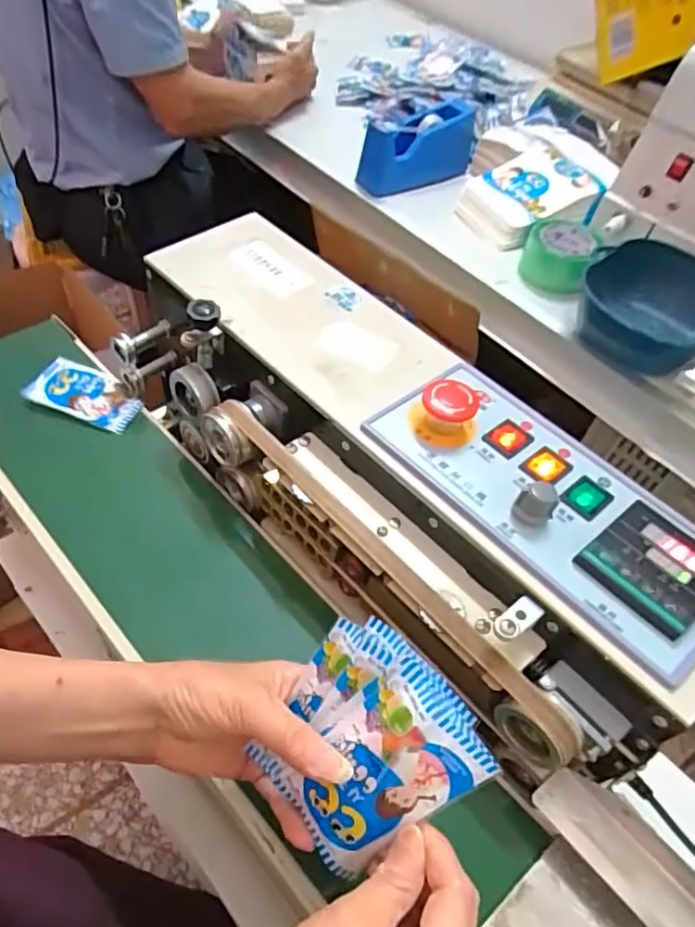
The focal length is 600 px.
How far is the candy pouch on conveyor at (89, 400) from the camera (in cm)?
57.8
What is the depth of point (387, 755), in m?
0.297
